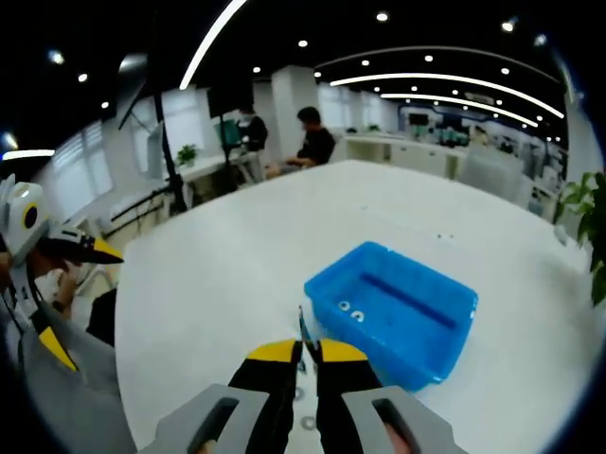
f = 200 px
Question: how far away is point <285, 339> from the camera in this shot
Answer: Around 21 cm

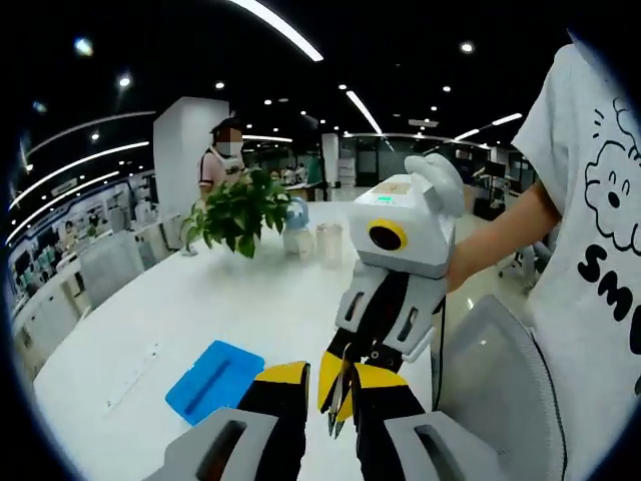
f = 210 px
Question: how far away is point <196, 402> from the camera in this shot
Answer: Around 25 cm

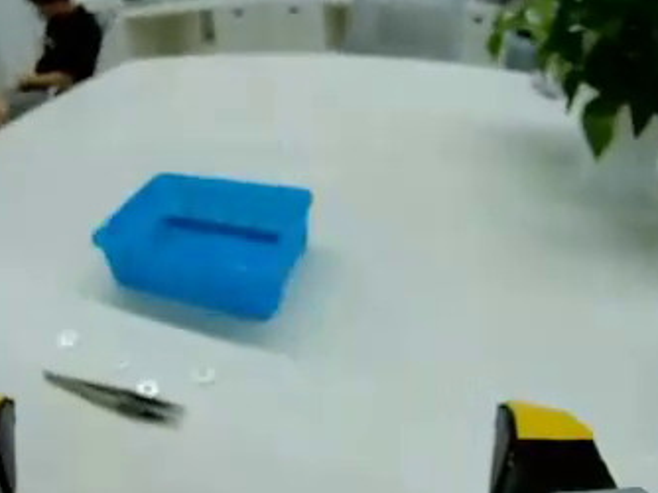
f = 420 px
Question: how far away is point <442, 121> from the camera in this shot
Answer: Around 64 cm

